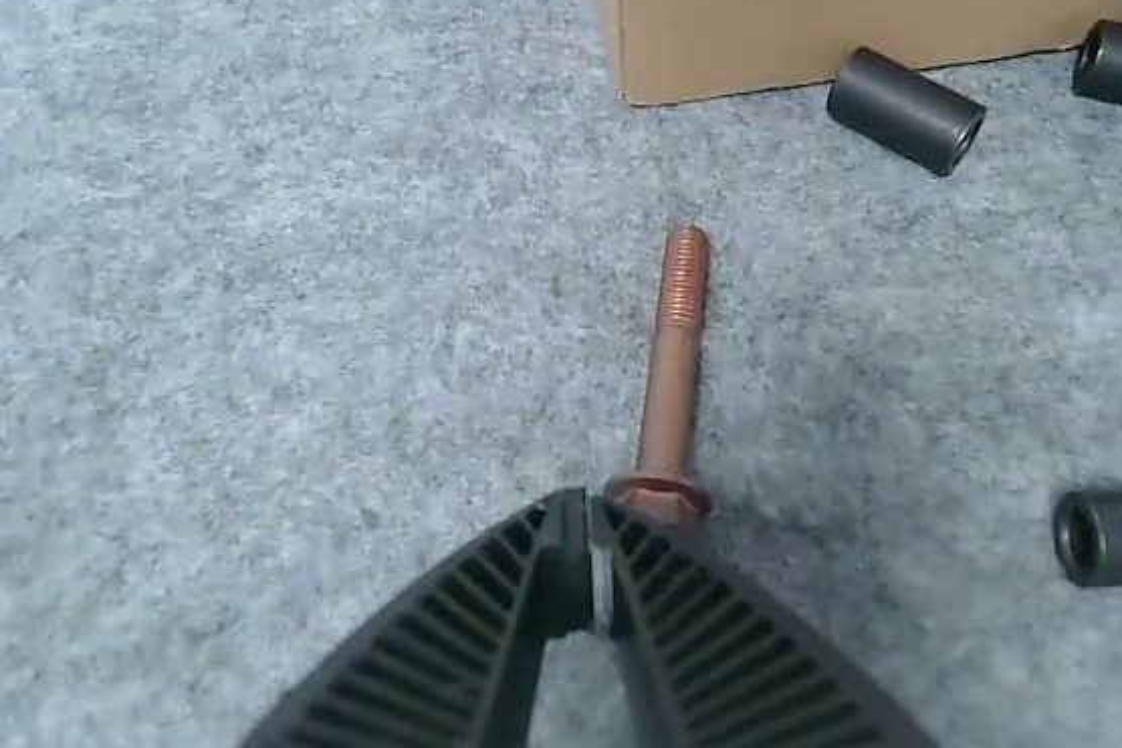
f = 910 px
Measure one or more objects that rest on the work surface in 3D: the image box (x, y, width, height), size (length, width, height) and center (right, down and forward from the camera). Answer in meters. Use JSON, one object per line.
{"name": "black cylindrical tube", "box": [827, 48, 160, 129], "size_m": [0.036, 0.015, 0.016], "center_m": [0.082, -0.061, 0.215]}

